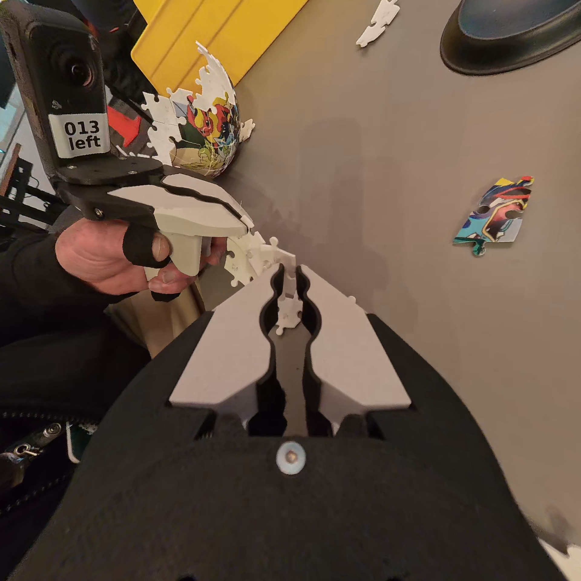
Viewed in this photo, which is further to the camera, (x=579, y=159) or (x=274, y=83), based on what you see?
(x=274, y=83)

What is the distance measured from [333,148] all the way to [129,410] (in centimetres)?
22.5

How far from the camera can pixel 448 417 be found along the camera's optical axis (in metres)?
0.061

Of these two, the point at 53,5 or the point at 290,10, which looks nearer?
the point at 290,10

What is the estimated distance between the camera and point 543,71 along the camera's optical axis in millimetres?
136

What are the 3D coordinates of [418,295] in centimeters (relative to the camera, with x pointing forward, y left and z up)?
(14.3, -7.5, -0.3)

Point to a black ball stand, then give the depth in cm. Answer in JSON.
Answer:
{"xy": [515, 34], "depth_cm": 13.7}

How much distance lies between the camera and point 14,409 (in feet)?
0.543

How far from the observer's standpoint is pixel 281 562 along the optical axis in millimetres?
38

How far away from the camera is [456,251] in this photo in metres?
0.138

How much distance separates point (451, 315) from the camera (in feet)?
0.433

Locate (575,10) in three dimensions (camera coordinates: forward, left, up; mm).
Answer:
(124, -145, 143)

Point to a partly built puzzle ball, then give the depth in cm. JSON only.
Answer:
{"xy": [204, 132], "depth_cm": 21.7}

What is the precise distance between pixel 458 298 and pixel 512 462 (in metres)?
0.075

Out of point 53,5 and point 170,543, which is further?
point 53,5

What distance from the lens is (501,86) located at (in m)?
0.146

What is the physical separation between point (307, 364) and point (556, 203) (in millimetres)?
147

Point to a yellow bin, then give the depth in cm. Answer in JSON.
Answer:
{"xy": [214, 34], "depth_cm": 28.0}

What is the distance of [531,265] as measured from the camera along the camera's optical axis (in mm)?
119

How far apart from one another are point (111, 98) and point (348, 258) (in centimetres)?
482.9
